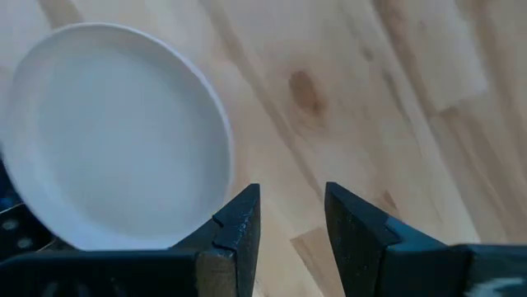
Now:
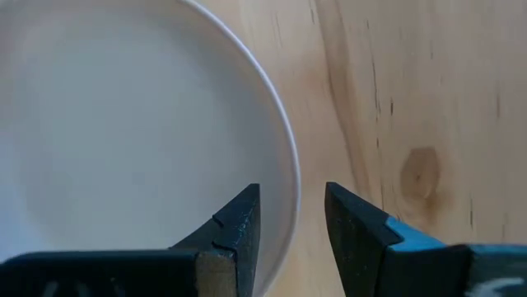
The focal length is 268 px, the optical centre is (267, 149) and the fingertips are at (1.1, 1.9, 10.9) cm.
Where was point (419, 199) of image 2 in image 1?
[308, 106]
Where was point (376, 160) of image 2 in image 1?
[273, 90]
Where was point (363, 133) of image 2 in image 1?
[258, 75]
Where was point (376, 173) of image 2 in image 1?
[277, 98]
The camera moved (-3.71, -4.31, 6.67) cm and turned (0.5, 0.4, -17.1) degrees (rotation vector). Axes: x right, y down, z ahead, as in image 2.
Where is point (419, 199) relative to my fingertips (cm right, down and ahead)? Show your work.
Match in image 1: (308, 106)
Lens distortion: small
With the camera's turn undone = (308, 106) rotated by (-0.5, -0.4, 17.1) degrees = (317, 122)
Shift in x = 317 − 419 = -102 px
Pixels from centre = 317 − 267 = 50 px
Depth = (focal length × move right − pixels from centre × move ahead) / shift = (268 × (-3.71) − 50 × 6.67) / (-102) = (-994.28 − 333.5) / (-102) = -1327.78 / (-102) = 13.0 cm
Right of the camera = (x − centre x) × depth / focal length = (419 − 267) × 13.0 / 268 = 7.4 cm
Down from the camera = (y − centre y) × depth / focal length = (199 − 149) × 13.0 / 268 = 2.4 cm
From the fingertips = (right, down, depth) − fingertips = (7.4, 2.4, 13.0) − (1.1, 1.9, 10.9) = (6.3, 0.5, 2.1) cm
Between the fingers? no
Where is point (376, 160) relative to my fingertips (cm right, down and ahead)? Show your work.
Match in image 1: (273, 90)
Lens distortion: small
With the camera's turn undone = (273, 90) rotated by (-0.5, -0.4, 17.1) degrees = (288, 97)
Shift in x = 288 − 376 = -88 px
Pixels from centre = 288 − 267 = 21 px
Depth = (focal length × move right − pixels from centre × move ahead) / shift = (268 × (-3.71) − 21 × 6.67) / (-88) = (-994.28 − 140.07) / (-88) = -1134.35 / (-88) = 12.9 cm
Right of the camera = (x − centre x) × depth / focal length = (376 − 267) × 12.9 / 268 = 5.2 cm
Down from the camera = (y − centre y) × depth / focal length = (160 − 149) × 12.9 / 268 = 0.5 cm
From the fingertips = (right, down, depth) − fingertips = (5.2, 0.5, 12.9) − (1.1, 1.9, 10.9) = (4.1, -1.4, 2.0) cm
Between the fingers? no
